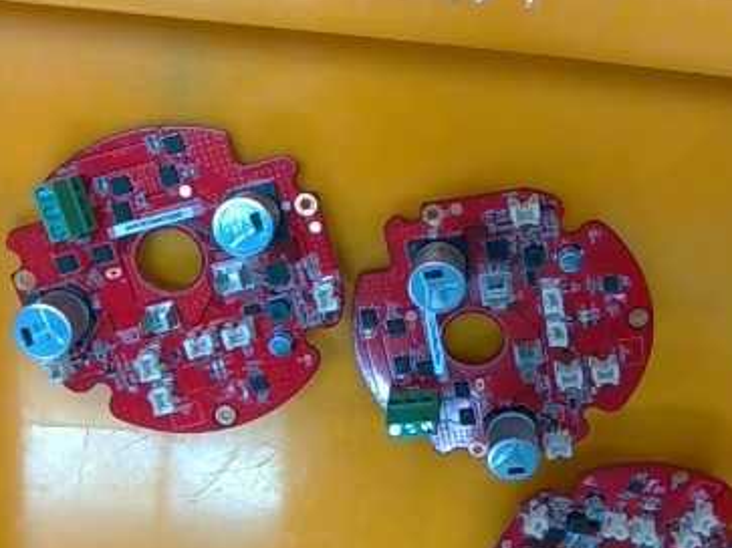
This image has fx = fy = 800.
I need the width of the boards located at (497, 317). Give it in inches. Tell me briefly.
The true width of the boards located at (497, 317) is 3.6 inches.
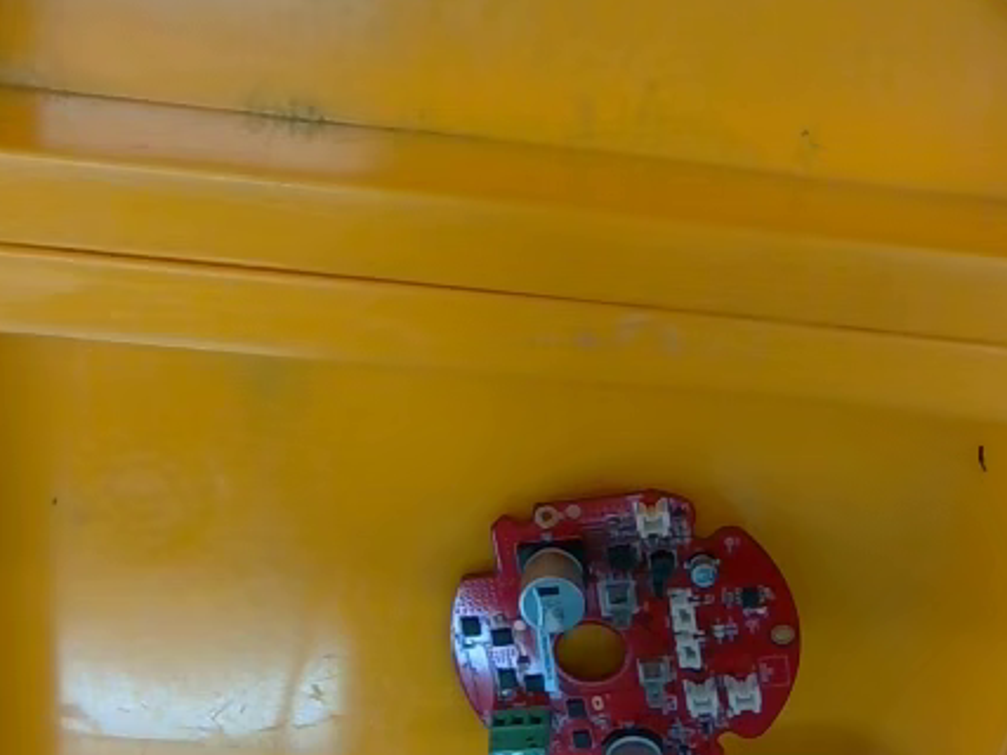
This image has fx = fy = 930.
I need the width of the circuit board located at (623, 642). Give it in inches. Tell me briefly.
The true width of the circuit board located at (623, 642) is 3.6 inches.
